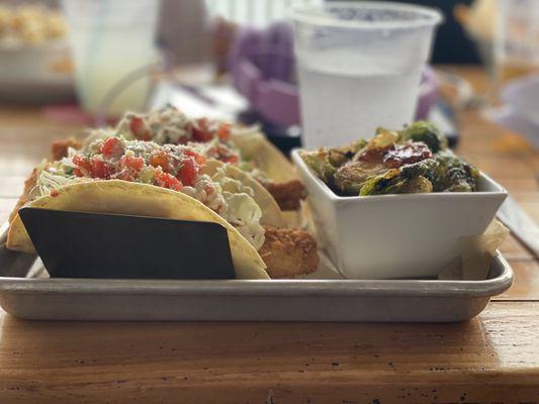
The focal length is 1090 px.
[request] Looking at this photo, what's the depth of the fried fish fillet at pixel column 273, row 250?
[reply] 0.647 m
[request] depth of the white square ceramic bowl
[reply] 0.643 m
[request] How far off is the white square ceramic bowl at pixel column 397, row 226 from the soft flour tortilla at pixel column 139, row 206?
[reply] 0.153 m
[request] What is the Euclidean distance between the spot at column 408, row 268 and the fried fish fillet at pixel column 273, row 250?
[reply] 0.083 m
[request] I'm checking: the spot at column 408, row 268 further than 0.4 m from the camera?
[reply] Yes
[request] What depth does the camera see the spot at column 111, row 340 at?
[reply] 0.600 m
